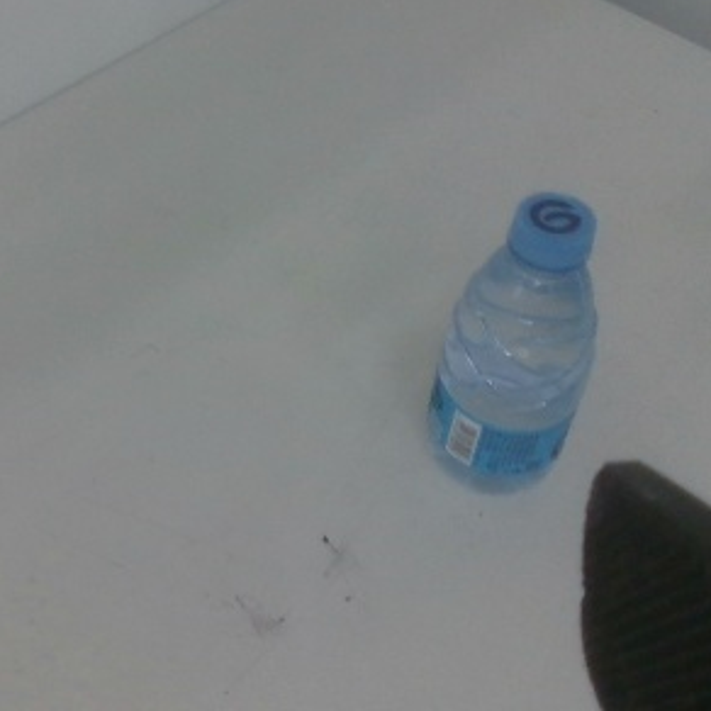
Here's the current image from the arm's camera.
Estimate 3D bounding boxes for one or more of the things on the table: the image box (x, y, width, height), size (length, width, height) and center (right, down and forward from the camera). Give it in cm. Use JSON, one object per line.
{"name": "blue plastic water bottle", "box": [431, 192, 166, 300], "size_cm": [5.7, 4.1, 16.9], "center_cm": [6.5, 0.8, 49.7]}

